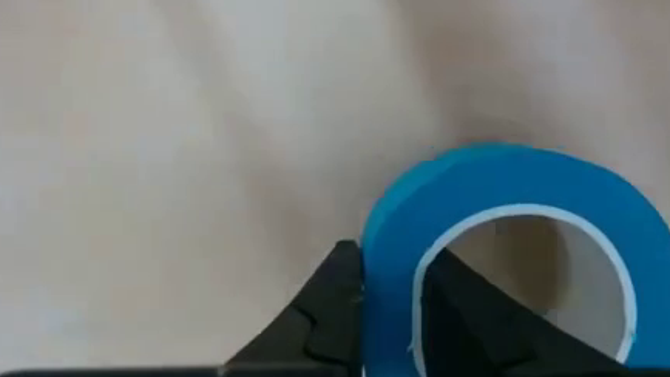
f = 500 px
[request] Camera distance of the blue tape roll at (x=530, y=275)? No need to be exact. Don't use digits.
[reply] Twelve centimetres
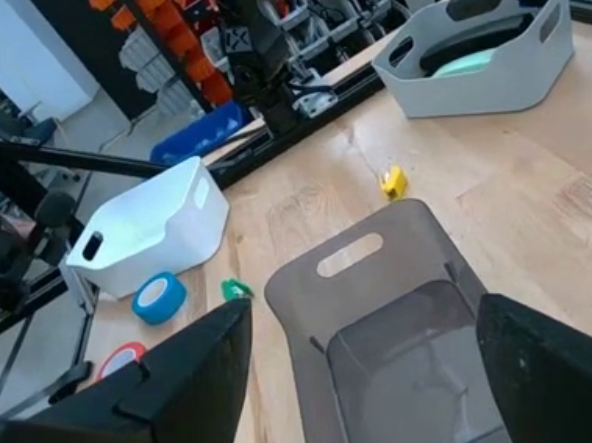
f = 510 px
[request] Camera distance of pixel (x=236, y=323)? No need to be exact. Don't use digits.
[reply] Nine centimetres
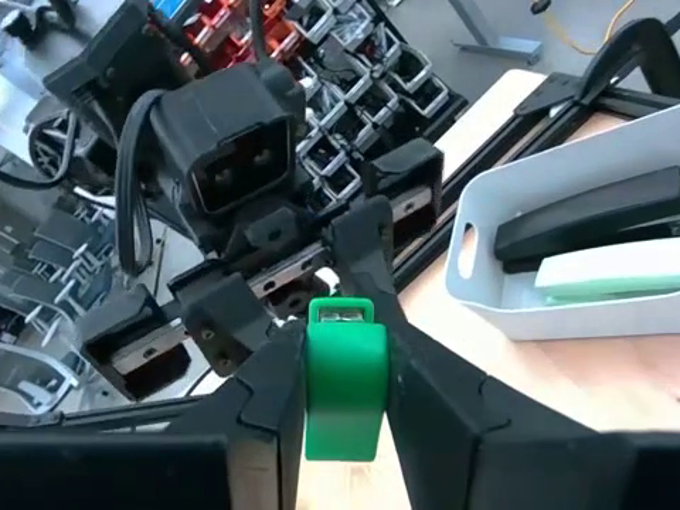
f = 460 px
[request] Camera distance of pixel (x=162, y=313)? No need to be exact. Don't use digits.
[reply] Nineteen centimetres
